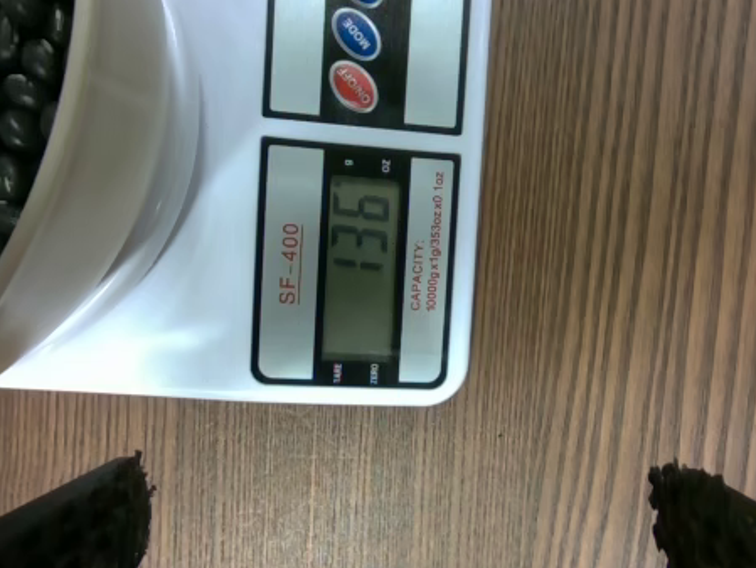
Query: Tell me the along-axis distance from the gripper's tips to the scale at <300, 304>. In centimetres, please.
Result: 6.6 cm
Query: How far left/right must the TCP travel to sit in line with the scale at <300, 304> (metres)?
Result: Left by 0.032 m
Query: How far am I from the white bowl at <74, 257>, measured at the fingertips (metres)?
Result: 0.067 m
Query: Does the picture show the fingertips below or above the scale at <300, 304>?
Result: Below
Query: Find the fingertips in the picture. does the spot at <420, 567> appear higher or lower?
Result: Lower
